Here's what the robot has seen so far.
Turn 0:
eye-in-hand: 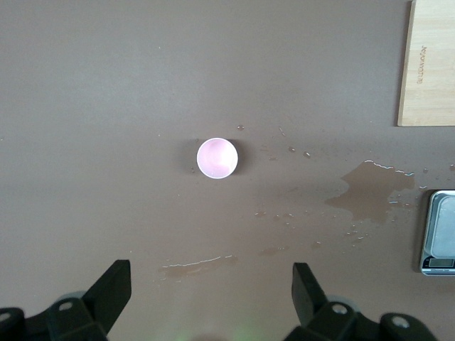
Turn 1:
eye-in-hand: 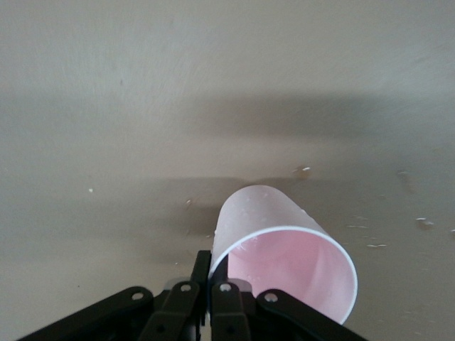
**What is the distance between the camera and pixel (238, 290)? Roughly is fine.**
118 mm

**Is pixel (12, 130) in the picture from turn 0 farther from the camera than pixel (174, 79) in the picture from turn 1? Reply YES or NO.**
YES

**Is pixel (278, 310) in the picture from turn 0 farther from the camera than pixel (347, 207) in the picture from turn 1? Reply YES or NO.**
YES

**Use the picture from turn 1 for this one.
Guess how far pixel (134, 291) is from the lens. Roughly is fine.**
112 mm

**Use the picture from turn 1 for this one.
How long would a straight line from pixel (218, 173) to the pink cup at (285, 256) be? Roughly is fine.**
83 mm

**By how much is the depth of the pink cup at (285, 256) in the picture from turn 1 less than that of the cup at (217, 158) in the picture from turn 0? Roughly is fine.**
333 mm

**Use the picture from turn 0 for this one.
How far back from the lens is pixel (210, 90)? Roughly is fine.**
567 mm

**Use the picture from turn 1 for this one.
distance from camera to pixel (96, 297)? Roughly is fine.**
260 mm

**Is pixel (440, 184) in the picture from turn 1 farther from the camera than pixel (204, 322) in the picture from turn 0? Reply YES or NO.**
NO

